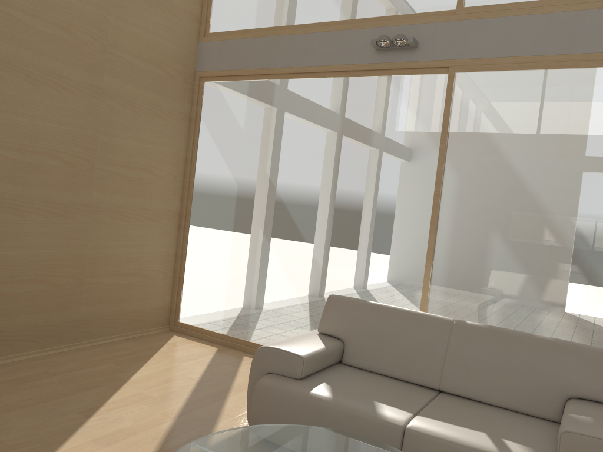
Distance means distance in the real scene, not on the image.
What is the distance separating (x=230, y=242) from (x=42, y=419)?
7.91 ft

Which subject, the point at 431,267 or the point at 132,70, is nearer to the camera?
the point at 431,267

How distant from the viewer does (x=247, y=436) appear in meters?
2.35

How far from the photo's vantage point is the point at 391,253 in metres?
4.29

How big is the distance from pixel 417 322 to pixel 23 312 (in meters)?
3.00

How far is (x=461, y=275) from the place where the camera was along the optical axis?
3.98 metres

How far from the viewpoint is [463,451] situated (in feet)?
7.93

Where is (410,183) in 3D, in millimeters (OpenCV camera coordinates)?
(880, -346, 4232)

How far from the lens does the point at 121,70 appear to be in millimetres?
4596

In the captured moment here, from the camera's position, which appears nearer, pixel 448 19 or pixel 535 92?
pixel 535 92

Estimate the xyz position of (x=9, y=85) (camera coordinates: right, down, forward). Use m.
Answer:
(-2.12, -1.02, 3.78)

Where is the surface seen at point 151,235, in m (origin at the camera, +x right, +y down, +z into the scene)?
(-1.47, 0.10, 5.12)

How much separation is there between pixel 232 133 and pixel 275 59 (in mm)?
826

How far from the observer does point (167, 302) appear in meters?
5.42

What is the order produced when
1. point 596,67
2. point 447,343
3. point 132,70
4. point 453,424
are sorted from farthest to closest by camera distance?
point 132,70 → point 596,67 → point 447,343 → point 453,424

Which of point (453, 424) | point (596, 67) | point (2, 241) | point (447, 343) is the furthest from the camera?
point (2, 241)

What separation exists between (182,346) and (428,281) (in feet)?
7.81

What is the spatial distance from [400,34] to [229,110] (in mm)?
1872

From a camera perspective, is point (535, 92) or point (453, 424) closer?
point (453, 424)

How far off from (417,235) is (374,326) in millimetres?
1077

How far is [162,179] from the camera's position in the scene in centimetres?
516

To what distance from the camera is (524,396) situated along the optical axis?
288cm

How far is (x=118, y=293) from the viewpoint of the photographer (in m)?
4.85
